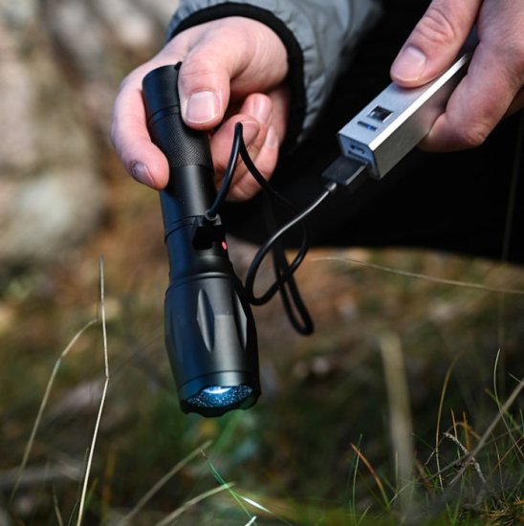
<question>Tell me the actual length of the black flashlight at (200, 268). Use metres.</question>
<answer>~0.139 m</answer>
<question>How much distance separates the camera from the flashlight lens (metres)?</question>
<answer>~0.467 m</answer>
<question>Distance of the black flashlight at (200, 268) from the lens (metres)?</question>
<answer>~0.472 m</answer>
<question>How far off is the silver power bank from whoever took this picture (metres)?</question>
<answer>~0.503 m</answer>
